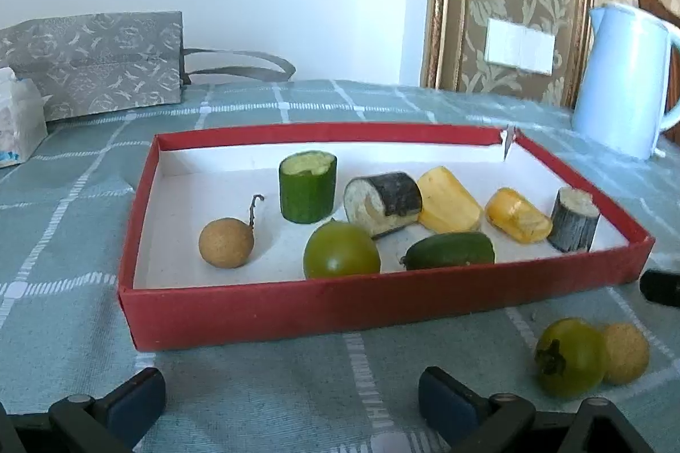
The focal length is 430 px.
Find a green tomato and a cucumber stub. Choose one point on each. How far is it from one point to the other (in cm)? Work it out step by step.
Green tomato: at (340, 248), depth: about 18.5 cm
Cucumber stub: at (308, 173), depth: about 23.4 cm
Difference across the image: about 4.6 cm
Depth difference = 23.4 - 18.5 = 4.9 cm
Total distance = sqrt(difference across the image^2 + depth difference^2) = sqrt(4.6^2 + 4.9^2) = 6.7 cm
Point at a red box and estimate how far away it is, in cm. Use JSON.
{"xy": [175, 317], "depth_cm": 16.4}
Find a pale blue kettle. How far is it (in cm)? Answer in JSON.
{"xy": [624, 83], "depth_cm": 45.0}
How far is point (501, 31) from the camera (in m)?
0.662
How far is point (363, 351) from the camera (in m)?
0.180
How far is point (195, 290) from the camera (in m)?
0.157
